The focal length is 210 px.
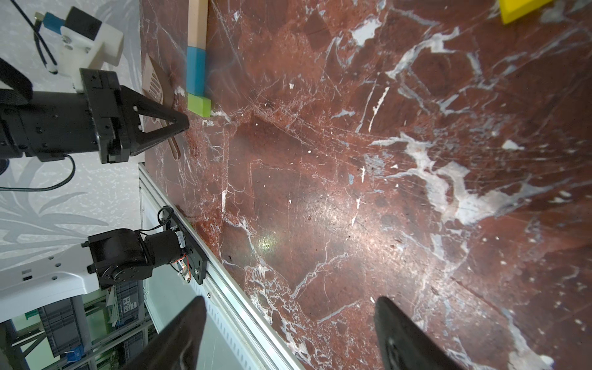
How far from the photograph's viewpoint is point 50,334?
1.658 m

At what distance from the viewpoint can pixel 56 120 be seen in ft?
0.634

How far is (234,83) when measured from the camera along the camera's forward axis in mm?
273

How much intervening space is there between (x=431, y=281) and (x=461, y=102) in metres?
0.117

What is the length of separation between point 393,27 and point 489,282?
6.75 inches

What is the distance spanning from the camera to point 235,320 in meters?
0.356

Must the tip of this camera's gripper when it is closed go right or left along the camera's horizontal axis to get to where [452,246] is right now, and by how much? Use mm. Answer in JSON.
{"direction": "right", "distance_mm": 112}

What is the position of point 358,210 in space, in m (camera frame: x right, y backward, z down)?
(0.061, -0.184, 0.020)

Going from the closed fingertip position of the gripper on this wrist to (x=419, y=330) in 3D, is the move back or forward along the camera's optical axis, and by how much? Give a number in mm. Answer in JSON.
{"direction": "back", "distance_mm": 23}

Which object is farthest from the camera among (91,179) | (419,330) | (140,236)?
(91,179)

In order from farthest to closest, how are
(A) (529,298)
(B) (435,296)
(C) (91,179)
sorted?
(C) (91,179) > (B) (435,296) > (A) (529,298)

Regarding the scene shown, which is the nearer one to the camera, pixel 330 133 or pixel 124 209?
pixel 330 133

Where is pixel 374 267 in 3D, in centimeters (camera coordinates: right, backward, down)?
(7.4, -18.1, 6.6)

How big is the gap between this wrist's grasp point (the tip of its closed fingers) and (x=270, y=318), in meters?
0.237

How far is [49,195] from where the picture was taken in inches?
20.20

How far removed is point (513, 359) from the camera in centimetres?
13.0

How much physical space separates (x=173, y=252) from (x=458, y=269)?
0.456 metres

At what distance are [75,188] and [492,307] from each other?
0.808 metres

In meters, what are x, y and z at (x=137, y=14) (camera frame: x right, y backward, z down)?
(-0.356, -0.487, -0.375)

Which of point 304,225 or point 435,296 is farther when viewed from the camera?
point 304,225

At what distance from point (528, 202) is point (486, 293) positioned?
0.195 ft

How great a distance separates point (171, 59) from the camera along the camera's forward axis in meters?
0.385

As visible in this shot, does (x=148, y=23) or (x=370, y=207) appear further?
(x=148, y=23)

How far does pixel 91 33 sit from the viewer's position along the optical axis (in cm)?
22.5

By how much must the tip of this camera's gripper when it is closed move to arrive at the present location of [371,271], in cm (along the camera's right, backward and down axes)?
(7.2, -8.9, 2.0)

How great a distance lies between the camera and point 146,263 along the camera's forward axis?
38.7 centimetres

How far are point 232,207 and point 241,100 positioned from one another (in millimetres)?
145
